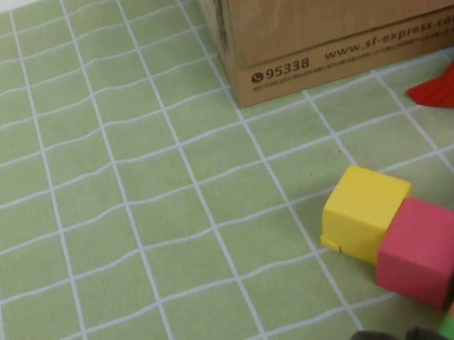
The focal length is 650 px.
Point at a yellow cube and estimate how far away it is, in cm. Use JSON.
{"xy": [364, 201], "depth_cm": 35.6}
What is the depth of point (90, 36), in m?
0.556
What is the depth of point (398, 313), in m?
0.350
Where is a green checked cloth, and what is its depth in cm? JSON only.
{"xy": [157, 312], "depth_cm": 37.9}
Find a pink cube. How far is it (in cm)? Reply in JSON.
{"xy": [427, 237], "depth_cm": 33.4}
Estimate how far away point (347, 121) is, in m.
0.440
